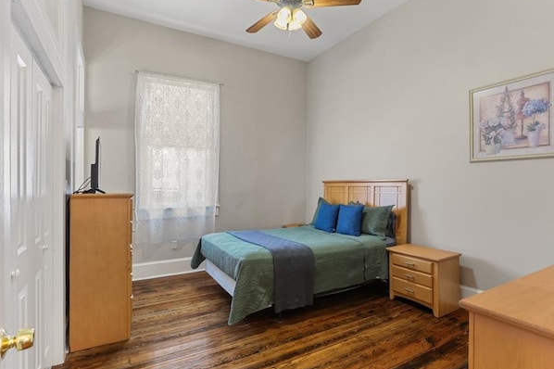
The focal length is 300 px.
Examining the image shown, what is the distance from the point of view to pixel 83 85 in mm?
3618

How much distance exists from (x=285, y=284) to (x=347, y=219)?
133 centimetres

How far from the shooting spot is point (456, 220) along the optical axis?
3075mm

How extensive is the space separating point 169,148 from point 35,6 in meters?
2.83

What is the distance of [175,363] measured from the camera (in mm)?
2097

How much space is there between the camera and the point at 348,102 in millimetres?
4474

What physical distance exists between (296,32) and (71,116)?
3.18m

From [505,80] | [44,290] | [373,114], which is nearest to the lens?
[44,290]

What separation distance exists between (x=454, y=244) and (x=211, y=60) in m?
4.01

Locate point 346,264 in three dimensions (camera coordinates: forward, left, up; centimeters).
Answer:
(306, -73, -84)

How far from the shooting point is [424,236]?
3393mm

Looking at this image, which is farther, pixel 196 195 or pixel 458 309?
pixel 196 195

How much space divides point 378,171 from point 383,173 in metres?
0.09

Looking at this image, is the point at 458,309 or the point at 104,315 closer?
the point at 104,315

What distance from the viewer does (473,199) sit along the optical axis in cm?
292

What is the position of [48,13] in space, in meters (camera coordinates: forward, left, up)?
(1.66, 1.27, 0.95)

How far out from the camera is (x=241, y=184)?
4694mm

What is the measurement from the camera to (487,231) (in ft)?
9.22

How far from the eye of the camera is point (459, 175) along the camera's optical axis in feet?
9.97

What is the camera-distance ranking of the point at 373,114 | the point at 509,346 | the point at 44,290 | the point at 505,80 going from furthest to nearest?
the point at 373,114 → the point at 505,80 → the point at 44,290 → the point at 509,346

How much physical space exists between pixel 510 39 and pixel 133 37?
4.24 m

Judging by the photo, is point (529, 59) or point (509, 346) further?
point (529, 59)

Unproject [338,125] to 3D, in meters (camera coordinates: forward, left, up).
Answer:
(4.66, -0.98, 0.93)
